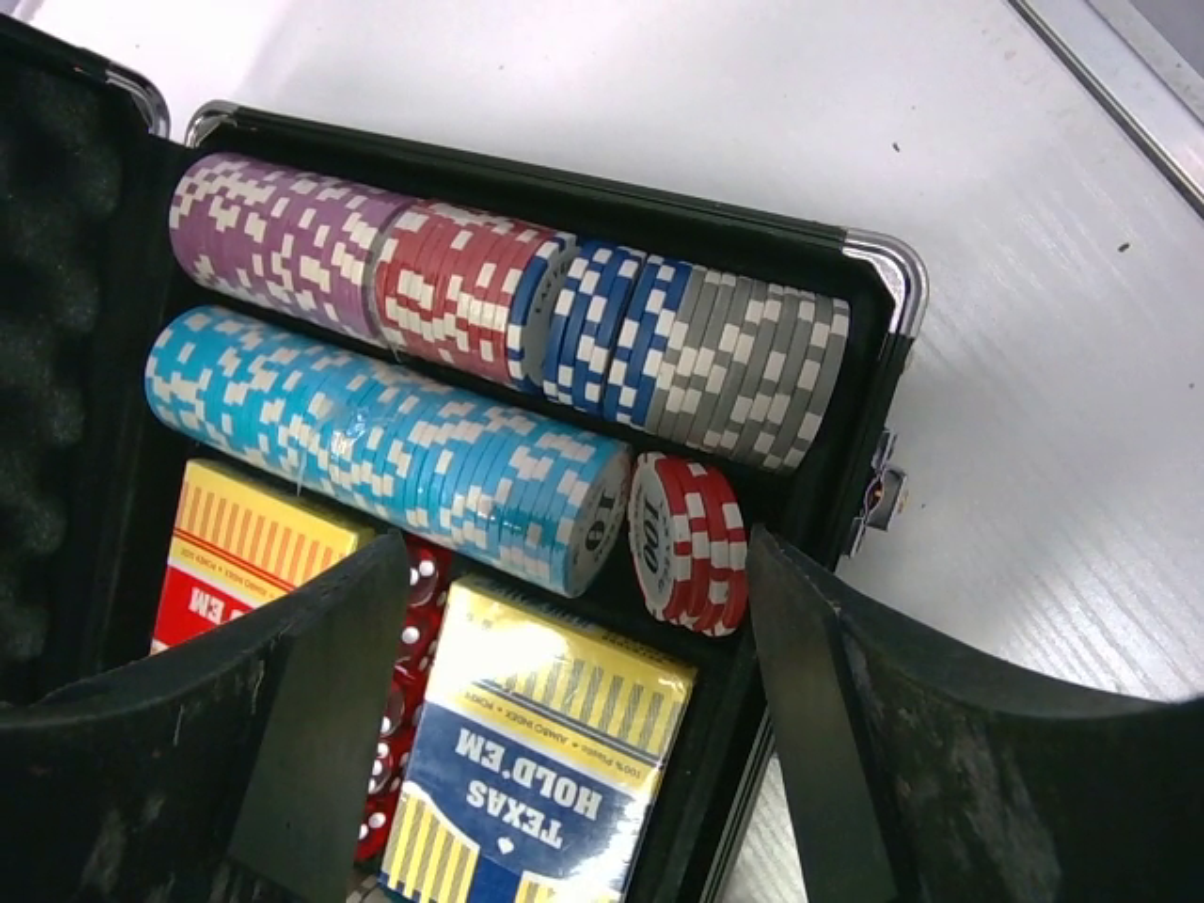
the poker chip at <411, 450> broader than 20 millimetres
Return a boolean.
true
